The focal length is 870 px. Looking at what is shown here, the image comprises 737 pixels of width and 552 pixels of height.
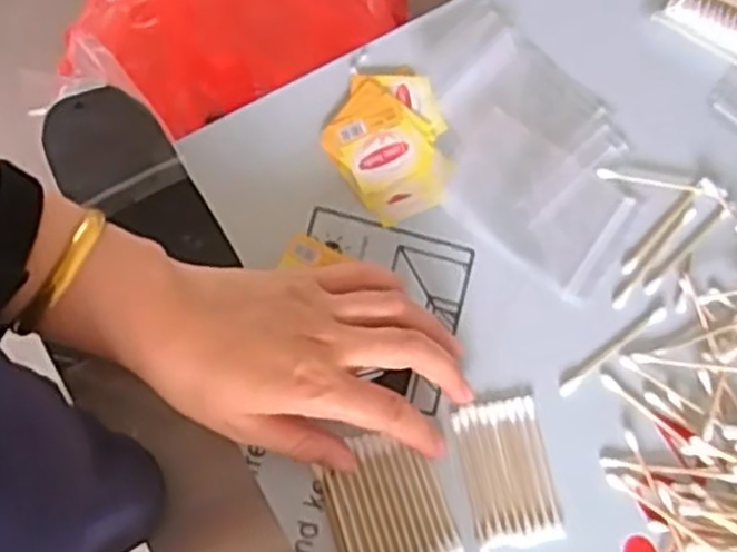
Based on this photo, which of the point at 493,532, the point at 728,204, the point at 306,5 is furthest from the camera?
the point at 306,5

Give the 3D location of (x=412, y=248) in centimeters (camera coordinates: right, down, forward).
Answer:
(2.4, -1.5, 47.3)

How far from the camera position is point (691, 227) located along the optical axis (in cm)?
48.4

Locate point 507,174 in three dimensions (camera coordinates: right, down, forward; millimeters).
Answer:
(75, -55, 474)

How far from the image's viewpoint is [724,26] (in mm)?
501

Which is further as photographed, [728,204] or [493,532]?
[728,204]

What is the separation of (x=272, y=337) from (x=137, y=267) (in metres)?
0.068

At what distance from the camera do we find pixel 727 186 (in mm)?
500

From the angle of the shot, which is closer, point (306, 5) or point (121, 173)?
point (121, 173)

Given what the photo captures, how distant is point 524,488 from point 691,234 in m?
0.167

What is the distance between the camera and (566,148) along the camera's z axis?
0.487 m

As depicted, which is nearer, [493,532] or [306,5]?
[493,532]

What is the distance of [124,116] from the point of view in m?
0.468

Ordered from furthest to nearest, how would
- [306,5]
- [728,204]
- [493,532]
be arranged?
[306,5], [728,204], [493,532]

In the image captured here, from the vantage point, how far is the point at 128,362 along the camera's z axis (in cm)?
38.5

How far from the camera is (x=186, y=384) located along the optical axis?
392 mm

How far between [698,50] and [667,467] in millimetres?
238

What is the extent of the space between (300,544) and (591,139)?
0.270 m

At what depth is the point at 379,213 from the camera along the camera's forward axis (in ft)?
1.563

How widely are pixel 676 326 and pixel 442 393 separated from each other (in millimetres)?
133

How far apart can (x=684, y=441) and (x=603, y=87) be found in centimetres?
20.5

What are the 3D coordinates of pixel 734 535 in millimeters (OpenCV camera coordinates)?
(185, 132, 444)

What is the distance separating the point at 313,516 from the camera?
0.442 metres
